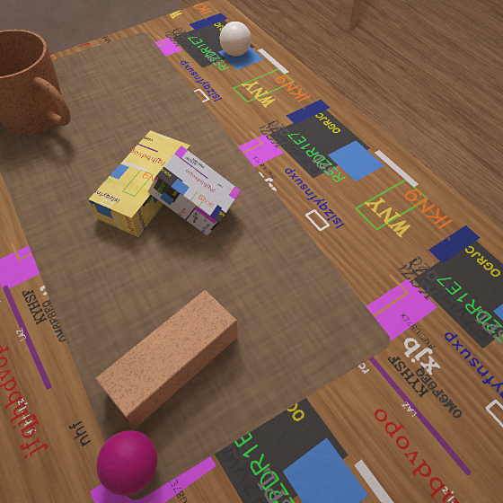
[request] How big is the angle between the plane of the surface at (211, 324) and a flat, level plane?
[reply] around 0 deg
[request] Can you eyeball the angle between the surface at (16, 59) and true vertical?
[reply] around 5 deg
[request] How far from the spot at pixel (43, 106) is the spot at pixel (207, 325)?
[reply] around 33.8 cm
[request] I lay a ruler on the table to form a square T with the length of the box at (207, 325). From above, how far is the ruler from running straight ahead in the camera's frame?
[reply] around 44 deg
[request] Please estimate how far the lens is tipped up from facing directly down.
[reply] around 33 deg
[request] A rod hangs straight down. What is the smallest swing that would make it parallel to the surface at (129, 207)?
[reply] around 90 deg
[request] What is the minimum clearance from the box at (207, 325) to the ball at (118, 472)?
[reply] around 0.7 cm
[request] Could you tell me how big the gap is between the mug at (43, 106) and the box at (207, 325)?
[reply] around 26.9 cm
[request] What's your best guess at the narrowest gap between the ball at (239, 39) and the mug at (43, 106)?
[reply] around 21.6 cm
